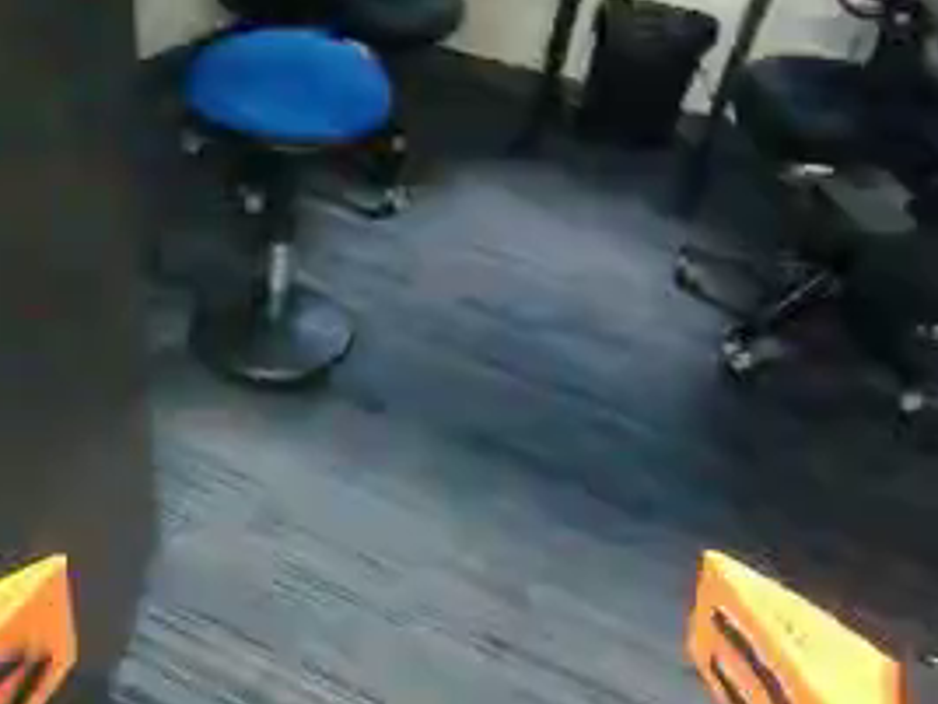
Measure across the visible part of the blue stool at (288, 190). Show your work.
Actual size ≈ 60.9 cm
Endpoints: (288, 29), (288, 387)
Size in pixels = 387 - 29 = 358 px
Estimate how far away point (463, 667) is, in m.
1.18
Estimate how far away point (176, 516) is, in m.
1.32
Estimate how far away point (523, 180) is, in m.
2.46
